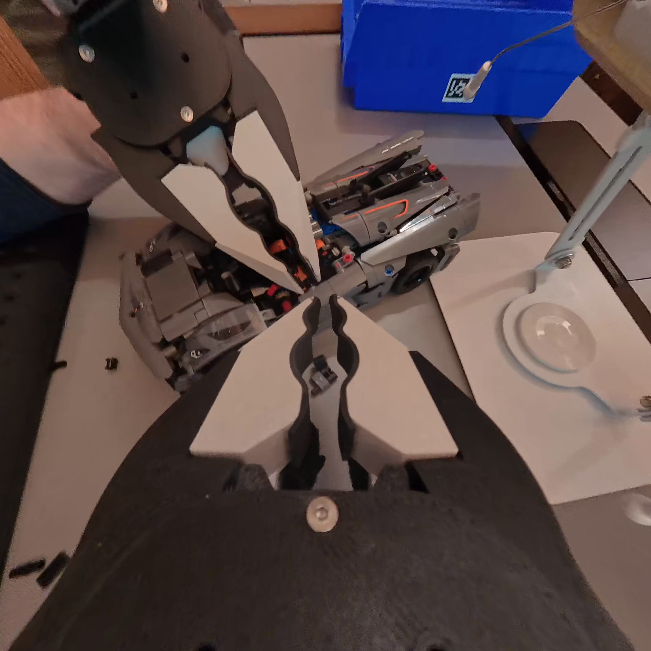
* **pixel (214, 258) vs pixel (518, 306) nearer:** Pixel (214, 258)
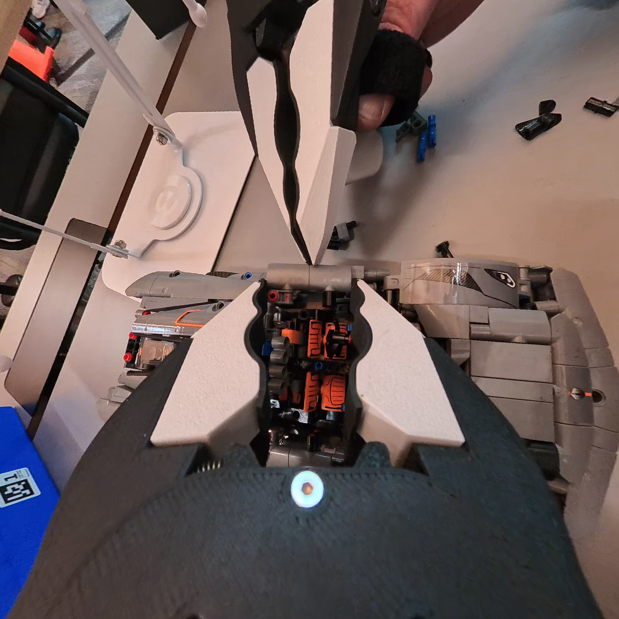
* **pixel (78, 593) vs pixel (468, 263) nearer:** Pixel (78, 593)
